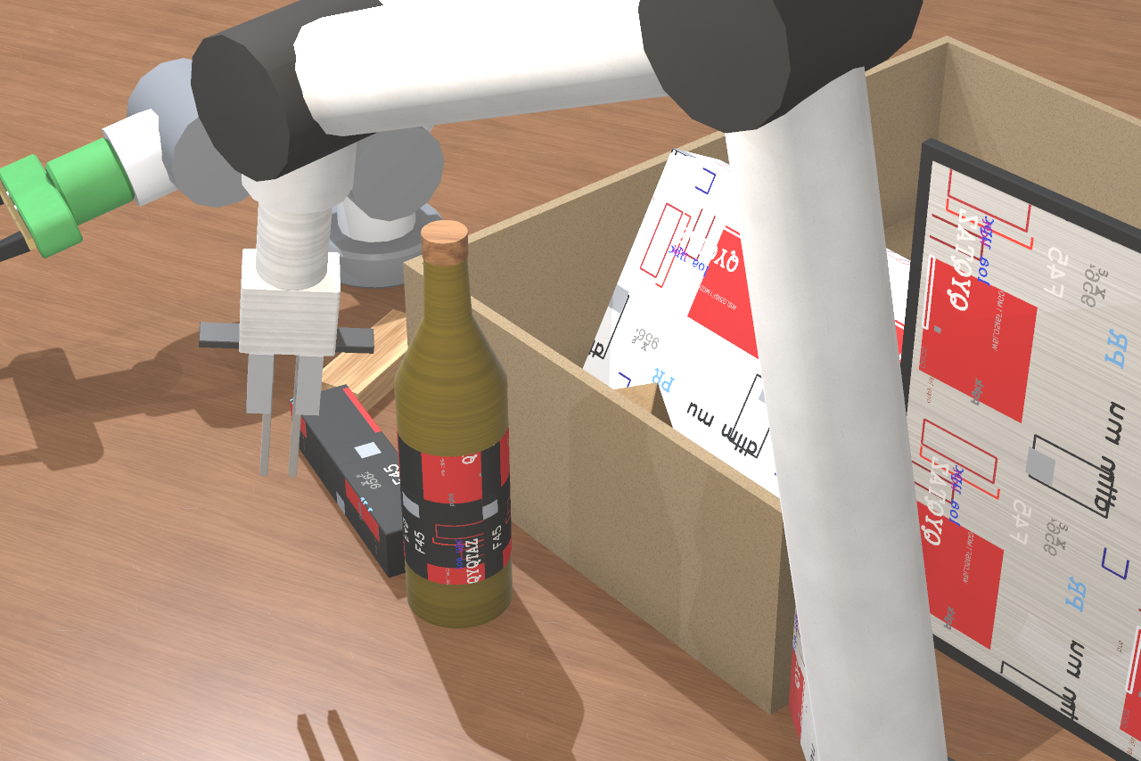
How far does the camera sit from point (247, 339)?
134.2 cm

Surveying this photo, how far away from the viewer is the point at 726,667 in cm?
147.4

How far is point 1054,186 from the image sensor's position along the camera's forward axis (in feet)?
6.180

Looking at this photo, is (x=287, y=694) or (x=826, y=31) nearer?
(x=826, y=31)

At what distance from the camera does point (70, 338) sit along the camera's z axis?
1841mm

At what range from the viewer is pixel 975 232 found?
122.4 cm

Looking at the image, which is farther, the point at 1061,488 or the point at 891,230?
the point at 891,230

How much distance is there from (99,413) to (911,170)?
29.69 inches

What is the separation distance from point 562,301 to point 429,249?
359mm

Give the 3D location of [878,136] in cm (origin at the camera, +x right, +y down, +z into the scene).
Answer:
(27.1, -21.5, 191.3)

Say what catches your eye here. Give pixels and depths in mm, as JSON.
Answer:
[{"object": "box", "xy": [357, 472], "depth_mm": 1613}]

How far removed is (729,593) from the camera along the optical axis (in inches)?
56.63

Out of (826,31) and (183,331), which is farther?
(183,331)

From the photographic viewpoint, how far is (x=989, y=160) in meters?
1.933

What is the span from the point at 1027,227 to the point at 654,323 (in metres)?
0.518

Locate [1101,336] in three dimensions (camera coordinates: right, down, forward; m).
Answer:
(0.290, -0.024, 1.185)

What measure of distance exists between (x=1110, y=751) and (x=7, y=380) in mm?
950

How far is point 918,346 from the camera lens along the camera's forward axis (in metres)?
1.295
